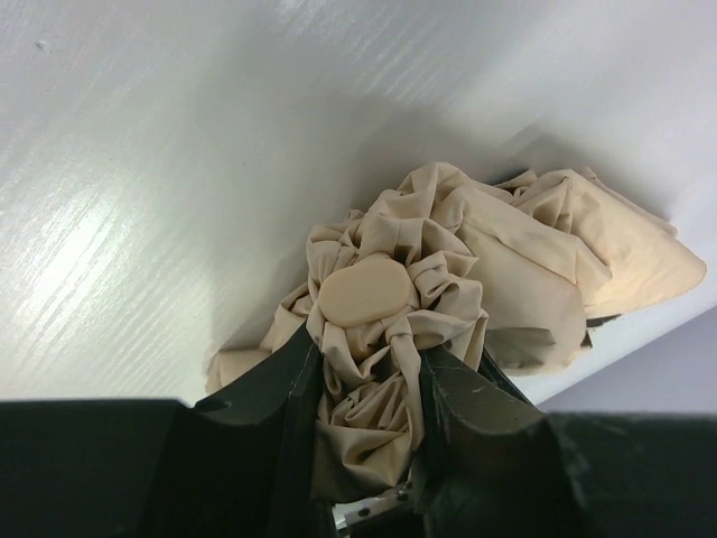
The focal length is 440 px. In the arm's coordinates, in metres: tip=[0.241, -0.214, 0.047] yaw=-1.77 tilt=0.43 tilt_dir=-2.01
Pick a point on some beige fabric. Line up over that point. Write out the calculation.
Beige fabric: pixel (549, 251)
Spot straight below the gripper: (327, 246)
Offset right in the picture ≈ 0.073 m
Offset up in the picture ≈ 0.004 m
Picture right, in the arm's axes = (cos(yaw), sin(yaw)) = (cos(-1.77), sin(-1.77)) = (-0.198, -0.980)
Picture up, in the arm's axes = (-sin(yaw), cos(yaw)) = (0.980, -0.198)
Move = offset right × picture right + offset up × picture up = 0.073 × (-0.198, -0.980) + 0.004 × (0.980, -0.198) = (-0.011, -0.072) m
Goal = tip + move = (0.241, -0.214) + (-0.011, -0.072) = (0.230, -0.286) m
Distance to move = √((-0.011)² + (-0.072)²) = 0.073 m
Lined up already (within 0.02 m)? 0.073 ≥ 0.02, so no
